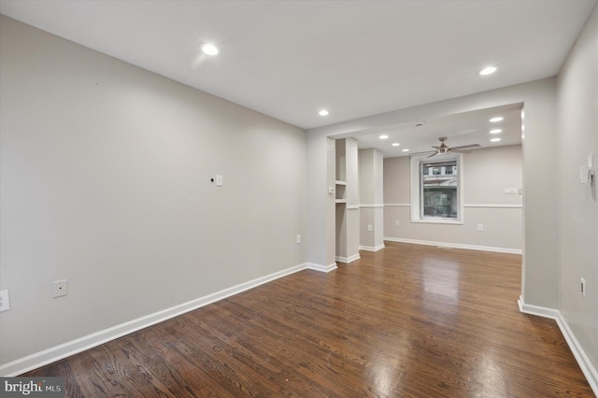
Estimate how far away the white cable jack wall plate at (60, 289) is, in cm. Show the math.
Edge pixels: (60, 280), (60, 297)
Physical span ~ 12.8 cm
Span in the image = 297 - 280 = 17 px
Focal length ~ 250 px
Depth = focal length * physical span / span in the image = 250 * 12.8 / 17 = 188.2 cm
